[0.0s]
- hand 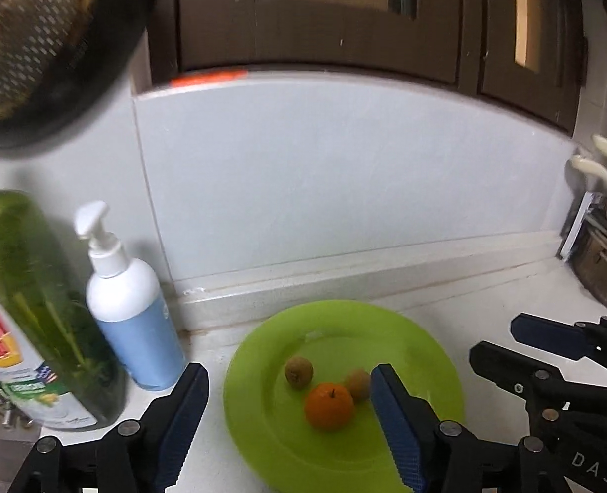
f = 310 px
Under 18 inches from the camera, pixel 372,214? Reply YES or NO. YES
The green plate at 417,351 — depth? 11.2 inches
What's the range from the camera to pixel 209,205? 10.4 inches
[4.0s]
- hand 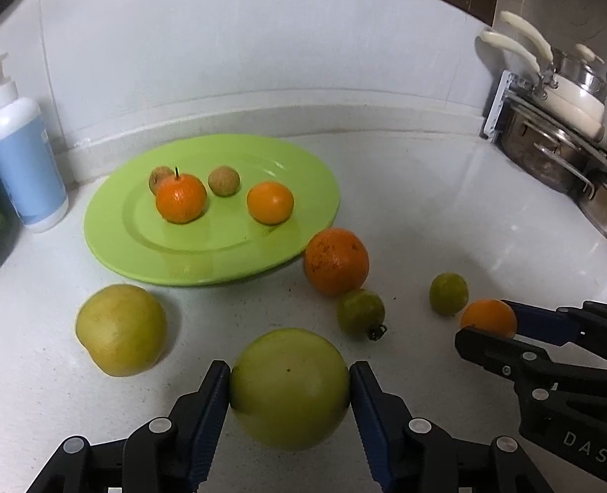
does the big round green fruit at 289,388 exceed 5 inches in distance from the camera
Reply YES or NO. NO
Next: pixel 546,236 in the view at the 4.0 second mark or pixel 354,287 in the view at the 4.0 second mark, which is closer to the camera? pixel 354,287 in the view at the 4.0 second mark
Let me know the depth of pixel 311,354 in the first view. 11.4 inches
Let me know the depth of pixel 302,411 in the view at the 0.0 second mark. 9.3 inches
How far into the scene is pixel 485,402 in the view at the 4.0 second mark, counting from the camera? 5.8 inches
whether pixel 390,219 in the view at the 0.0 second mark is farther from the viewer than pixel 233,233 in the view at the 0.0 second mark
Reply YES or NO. YES
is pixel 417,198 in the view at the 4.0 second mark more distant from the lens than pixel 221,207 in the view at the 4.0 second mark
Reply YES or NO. YES
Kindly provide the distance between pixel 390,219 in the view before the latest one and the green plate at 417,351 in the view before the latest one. 5.8 inches
